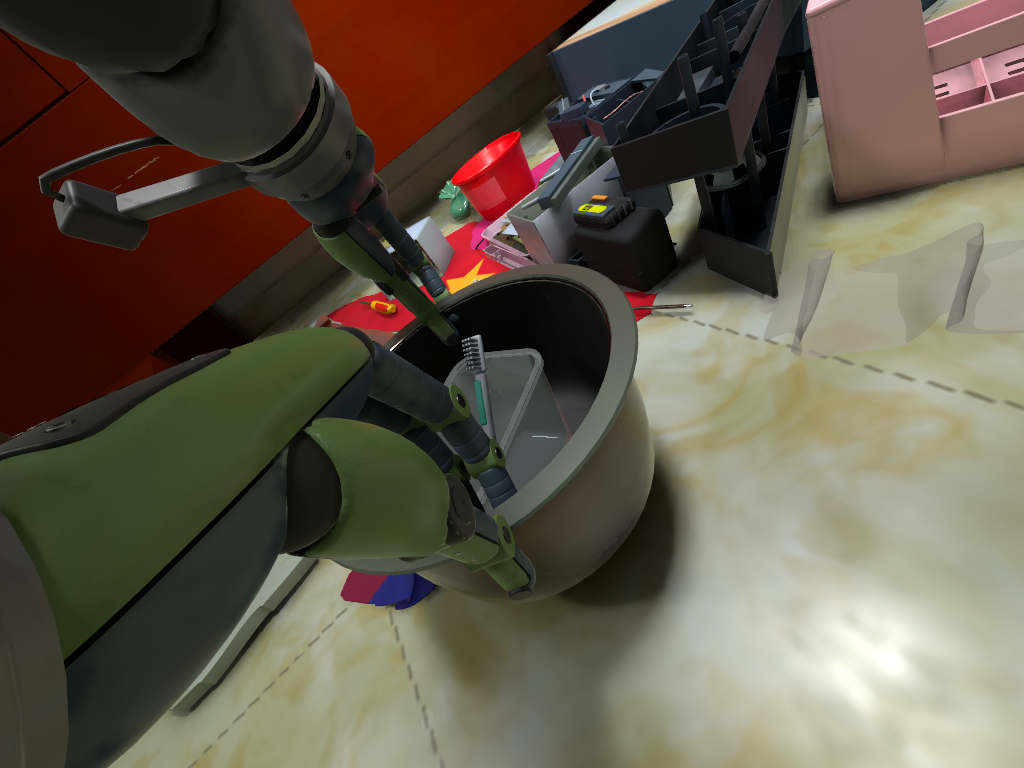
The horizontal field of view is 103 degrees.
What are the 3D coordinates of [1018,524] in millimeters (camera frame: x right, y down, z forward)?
(256, 71, 208)

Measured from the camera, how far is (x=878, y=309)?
0.32 metres

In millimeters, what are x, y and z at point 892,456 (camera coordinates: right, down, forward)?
(235, 45, 254)

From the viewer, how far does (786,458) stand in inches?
11.19

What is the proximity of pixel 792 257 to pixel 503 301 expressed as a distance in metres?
0.29

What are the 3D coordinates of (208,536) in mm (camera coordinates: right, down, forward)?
(-39, 20, 53)

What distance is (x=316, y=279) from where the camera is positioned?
1398 millimetres

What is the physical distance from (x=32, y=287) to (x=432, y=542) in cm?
115.5

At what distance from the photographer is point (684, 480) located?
12.26 inches

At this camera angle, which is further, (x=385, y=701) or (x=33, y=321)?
(x=33, y=321)

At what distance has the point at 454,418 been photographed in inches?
6.68

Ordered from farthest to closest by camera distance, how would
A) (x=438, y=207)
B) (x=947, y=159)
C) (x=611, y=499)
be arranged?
(x=438, y=207) > (x=947, y=159) > (x=611, y=499)

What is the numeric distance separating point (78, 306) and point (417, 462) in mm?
1142

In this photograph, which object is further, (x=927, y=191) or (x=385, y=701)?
(x=927, y=191)

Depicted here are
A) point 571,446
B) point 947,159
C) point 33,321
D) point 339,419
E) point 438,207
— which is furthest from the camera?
point 438,207

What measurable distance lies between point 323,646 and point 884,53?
685 mm

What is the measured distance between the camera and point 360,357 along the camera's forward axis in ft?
0.36

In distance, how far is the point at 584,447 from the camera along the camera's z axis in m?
0.18

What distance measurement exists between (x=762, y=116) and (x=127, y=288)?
113.8 centimetres

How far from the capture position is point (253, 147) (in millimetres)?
171

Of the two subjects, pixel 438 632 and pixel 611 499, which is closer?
pixel 611 499

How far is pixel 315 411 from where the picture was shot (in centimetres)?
8.3

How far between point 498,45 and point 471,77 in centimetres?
8.9
